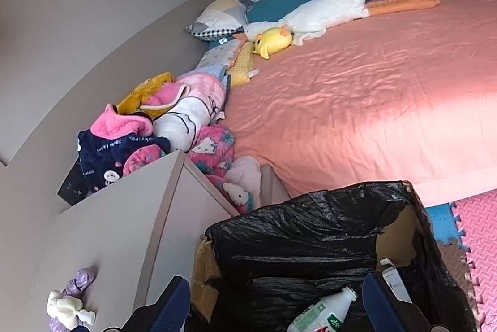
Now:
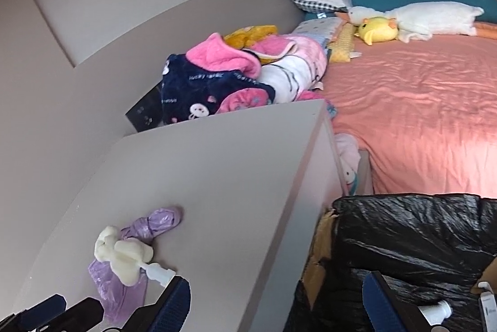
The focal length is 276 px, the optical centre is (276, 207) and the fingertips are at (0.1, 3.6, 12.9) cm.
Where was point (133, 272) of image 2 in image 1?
[72, 319]
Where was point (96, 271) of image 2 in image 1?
[55, 325]
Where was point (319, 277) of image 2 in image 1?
[210, 294]
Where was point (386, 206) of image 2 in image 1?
[245, 223]
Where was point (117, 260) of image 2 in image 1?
[60, 313]
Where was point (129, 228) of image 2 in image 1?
[66, 289]
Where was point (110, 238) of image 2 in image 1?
[54, 299]
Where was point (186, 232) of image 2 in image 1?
[99, 283]
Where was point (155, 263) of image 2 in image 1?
[83, 309]
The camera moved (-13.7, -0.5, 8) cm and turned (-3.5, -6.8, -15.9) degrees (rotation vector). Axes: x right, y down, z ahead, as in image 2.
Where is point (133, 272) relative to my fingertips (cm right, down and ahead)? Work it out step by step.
In image 1: (72, 319)
Lens distortion: too large to triangulate
Depth by eye ≈ 24.1 cm
Right of the camera ≈ -14.1 cm
Down from the camera ≈ 6.4 cm
Offset = (right, down, depth) - fingertips = (-14.1, 6.4, 24.1) - (0.1, 3.6, 12.9) = (-14.2, 2.8, 11.2) cm
If I closed now, would that point be between the fingertips? no
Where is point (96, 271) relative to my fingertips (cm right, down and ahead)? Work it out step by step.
In image 1: (55, 325)
Lens distortion: too large to triangulate
Depth by eye ≈ 27.8 cm
Right of the camera ≈ -21.9 cm
Down from the camera ≈ 7.8 cm
Offset = (right, down, depth) - fingertips = (-21.9, 7.8, 27.8) - (0.1, 3.6, 12.9) = (-22.0, 4.2, 14.9) cm
If I closed now, would that point be between the fingertips? no
